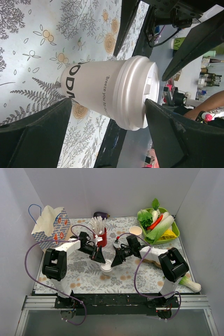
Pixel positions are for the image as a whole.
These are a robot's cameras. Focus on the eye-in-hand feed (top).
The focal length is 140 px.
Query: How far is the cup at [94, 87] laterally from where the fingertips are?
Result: 1.5 centimetres left
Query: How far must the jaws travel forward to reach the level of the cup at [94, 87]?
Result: 1.7 centimetres
